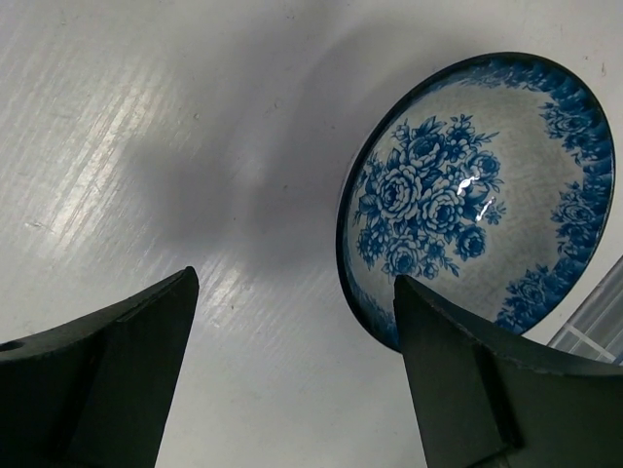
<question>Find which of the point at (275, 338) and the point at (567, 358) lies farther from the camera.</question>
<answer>point at (275, 338)</answer>
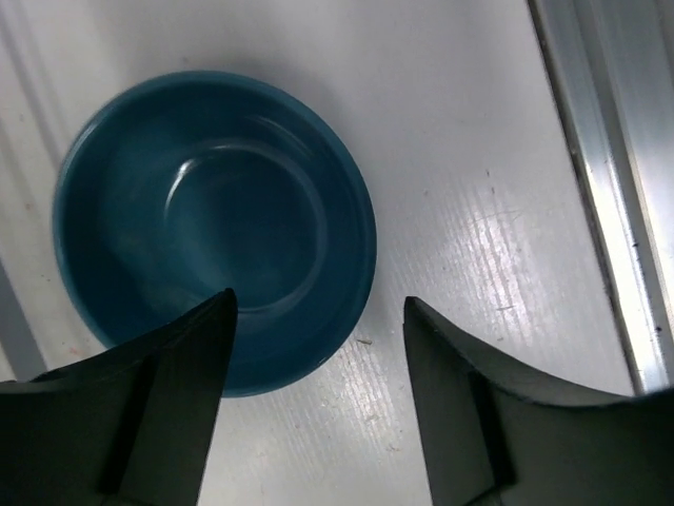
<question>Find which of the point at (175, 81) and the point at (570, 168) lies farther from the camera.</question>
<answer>point at (570, 168)</answer>
